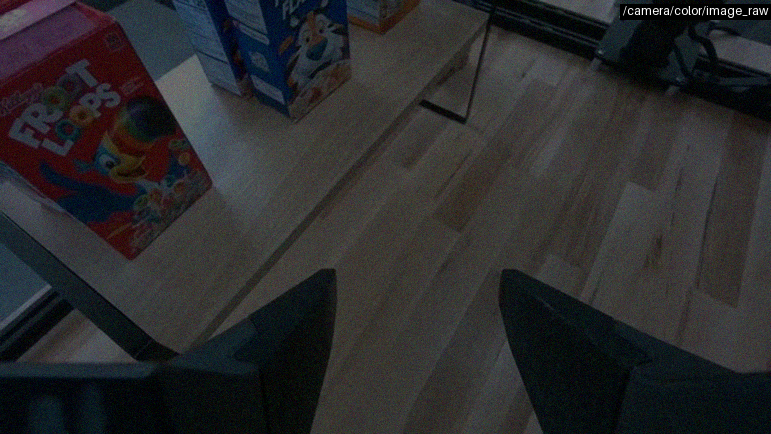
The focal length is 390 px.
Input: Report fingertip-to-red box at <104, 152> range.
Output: 7.2 inches
